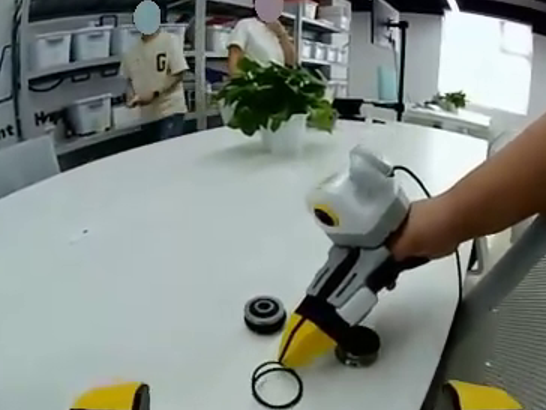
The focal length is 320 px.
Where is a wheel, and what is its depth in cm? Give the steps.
Position in the image: (267, 316)
Endpoints: (265, 296), (265, 334)
Size in pixels = 334 - 296 = 38 px
Real size ≈ 4.0 cm
Depth = focal length * real size / size in pixels = 320 * 4.0 / 38 = 33.7 cm
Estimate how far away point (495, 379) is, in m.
0.23
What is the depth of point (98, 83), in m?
2.01
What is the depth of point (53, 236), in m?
0.47
